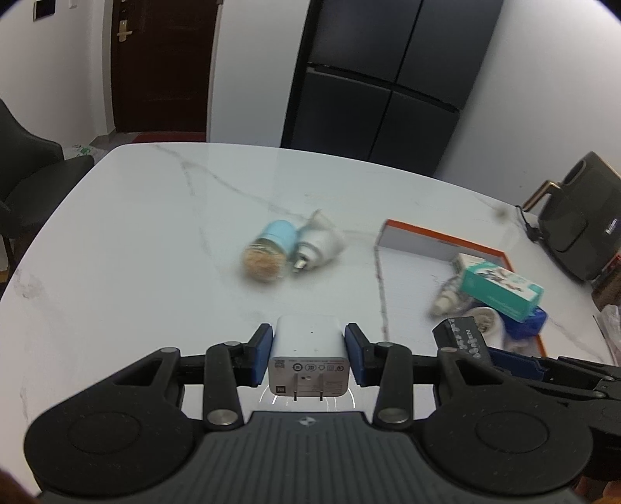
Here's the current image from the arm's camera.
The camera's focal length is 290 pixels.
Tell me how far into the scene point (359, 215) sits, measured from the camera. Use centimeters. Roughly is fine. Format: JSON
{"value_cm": 47}
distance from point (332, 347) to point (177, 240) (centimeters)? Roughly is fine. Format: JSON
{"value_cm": 30}
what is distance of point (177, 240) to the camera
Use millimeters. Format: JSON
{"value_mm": 352}
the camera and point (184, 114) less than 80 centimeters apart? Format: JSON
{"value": false}
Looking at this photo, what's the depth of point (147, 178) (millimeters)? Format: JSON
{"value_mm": 429}
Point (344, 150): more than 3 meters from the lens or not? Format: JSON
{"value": false}
